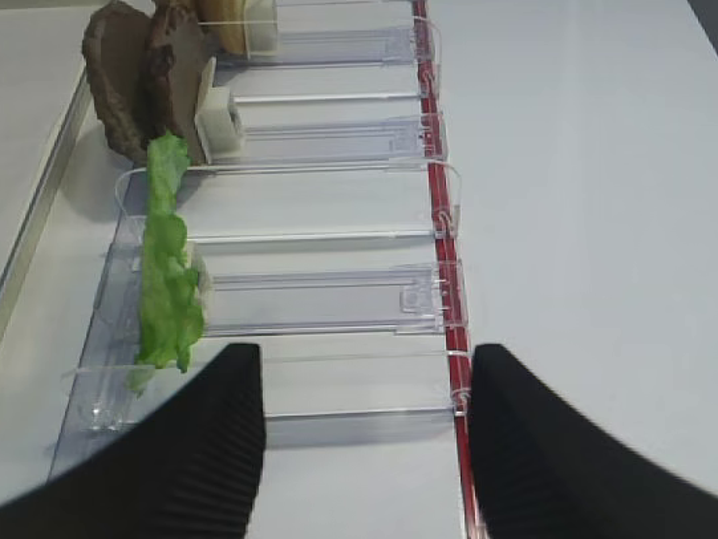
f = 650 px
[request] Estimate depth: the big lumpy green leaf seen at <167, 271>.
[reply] Close to 24.2 cm.
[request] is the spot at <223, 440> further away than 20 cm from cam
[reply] No
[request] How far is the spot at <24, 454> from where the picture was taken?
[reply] Somewhere near 30.1 cm.
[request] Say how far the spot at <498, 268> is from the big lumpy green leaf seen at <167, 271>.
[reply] My estimate is 18.0 cm.
